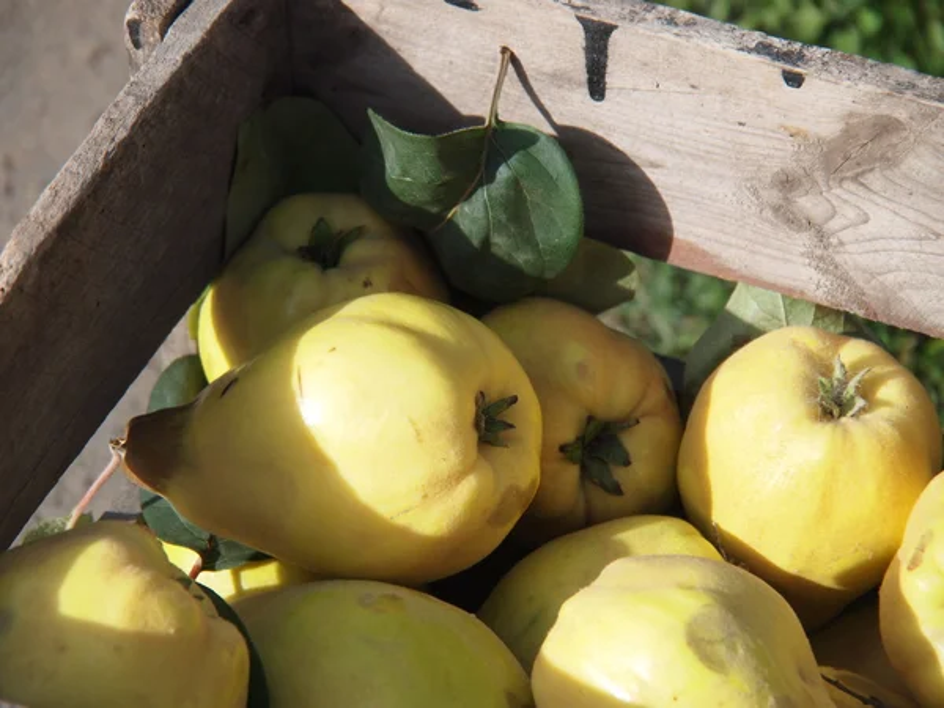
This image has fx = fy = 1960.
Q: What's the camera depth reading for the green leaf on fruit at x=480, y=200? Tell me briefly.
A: Roughly 22.4 inches from the viewpoint.
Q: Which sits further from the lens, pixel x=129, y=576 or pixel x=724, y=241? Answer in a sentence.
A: The farther one is pixel x=724, y=241.
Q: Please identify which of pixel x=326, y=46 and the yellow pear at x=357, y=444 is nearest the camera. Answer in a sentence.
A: The nearer one is the yellow pear at x=357, y=444.
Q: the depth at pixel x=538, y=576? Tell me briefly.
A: Estimated at 21.0 inches.
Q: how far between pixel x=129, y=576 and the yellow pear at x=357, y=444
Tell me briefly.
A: Close to 2.9 inches.
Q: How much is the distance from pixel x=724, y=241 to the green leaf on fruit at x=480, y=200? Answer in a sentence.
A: My estimate is 2.9 inches.
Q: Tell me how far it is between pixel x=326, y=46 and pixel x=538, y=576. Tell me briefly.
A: approx 6.8 inches
